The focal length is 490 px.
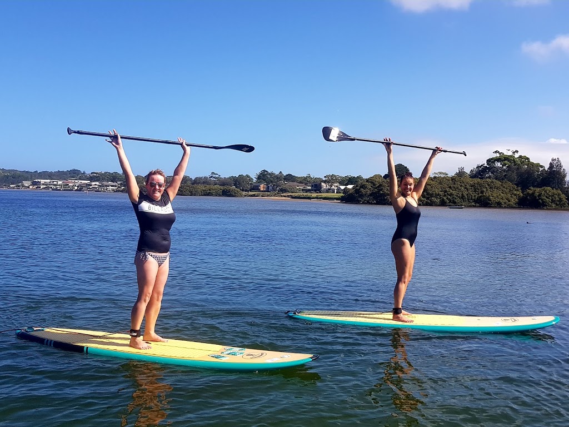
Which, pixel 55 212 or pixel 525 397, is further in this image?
pixel 55 212

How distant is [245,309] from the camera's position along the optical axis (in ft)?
37.9

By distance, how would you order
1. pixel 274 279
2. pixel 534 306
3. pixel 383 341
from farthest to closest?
1. pixel 274 279
2. pixel 534 306
3. pixel 383 341

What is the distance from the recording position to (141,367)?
7.55 metres

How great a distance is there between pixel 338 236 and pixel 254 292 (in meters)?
21.6

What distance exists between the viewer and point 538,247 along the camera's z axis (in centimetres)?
3044

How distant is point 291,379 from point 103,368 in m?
2.92

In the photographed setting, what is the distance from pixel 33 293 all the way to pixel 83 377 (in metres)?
6.47

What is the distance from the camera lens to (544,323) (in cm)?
1019

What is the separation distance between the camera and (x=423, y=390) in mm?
7082

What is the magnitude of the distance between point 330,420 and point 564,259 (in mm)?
22918

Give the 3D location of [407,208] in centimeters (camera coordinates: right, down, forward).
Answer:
(242, -9, 955)

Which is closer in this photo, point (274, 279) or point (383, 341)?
point (383, 341)

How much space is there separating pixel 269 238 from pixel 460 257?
41.1 feet

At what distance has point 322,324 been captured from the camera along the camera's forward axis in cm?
1031

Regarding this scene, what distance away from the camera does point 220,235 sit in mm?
32750

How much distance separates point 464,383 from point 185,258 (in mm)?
15005

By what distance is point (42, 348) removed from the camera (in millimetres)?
8289

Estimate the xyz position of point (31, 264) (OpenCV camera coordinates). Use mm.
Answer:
(-9025, 1837, 17344)

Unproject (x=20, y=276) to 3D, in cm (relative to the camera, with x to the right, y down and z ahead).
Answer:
(-820, 194, 1505)

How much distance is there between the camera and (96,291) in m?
13.3

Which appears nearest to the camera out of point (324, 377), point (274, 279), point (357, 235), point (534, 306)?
point (324, 377)

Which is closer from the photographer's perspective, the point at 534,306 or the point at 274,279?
the point at 534,306
